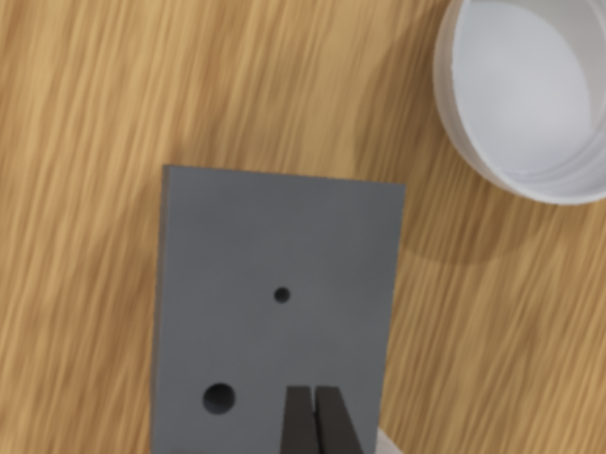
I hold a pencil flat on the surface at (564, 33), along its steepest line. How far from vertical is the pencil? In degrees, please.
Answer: about 90 deg
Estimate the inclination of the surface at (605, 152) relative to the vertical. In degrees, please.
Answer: about 25 deg
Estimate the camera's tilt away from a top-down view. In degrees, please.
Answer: about 19 deg
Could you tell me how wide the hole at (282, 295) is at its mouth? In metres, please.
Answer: about 0.004 m
